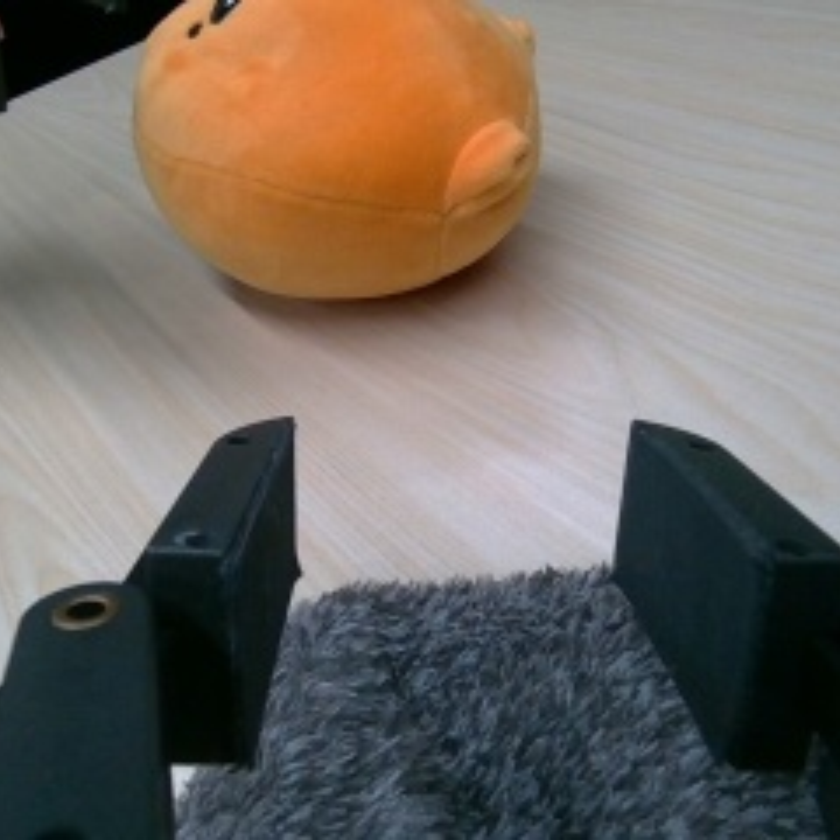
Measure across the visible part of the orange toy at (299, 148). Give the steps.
Actual span ≈ 13.3 cm
Opposite edges: (138, 148), (537, 148)
Apparent span = 537 − 138 = 399 px
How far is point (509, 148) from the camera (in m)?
0.227
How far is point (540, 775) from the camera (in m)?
0.134
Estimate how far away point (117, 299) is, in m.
0.331
